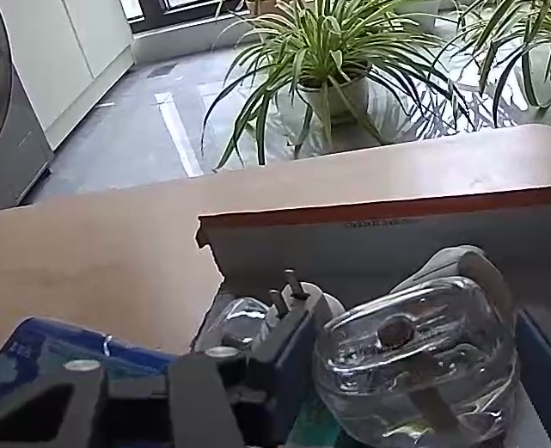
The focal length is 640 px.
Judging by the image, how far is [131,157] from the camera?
1524mm

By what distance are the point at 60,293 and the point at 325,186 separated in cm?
21.4

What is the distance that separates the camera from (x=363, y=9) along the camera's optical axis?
48.93 inches

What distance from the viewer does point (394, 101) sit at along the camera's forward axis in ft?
4.03

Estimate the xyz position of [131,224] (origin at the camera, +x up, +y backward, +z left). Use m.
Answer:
(-0.002, -0.511, 0.116)

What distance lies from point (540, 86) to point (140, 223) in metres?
0.91

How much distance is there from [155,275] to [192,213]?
6.8cm

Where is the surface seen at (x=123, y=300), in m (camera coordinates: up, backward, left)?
(-0.053, -0.432, 0.105)

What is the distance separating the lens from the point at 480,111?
3.736 ft

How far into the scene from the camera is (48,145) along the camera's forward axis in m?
1.56

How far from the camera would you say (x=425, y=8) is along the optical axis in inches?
56.88

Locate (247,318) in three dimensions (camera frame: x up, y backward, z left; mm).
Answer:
(-47, -321, 15)

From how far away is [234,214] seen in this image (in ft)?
1.25

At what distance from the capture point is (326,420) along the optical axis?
262 millimetres

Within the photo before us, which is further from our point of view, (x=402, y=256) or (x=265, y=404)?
(x=402, y=256)

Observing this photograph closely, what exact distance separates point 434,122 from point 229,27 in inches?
37.97

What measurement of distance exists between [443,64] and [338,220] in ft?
3.23

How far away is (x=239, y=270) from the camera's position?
40.0cm

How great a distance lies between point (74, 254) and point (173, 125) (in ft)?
3.73
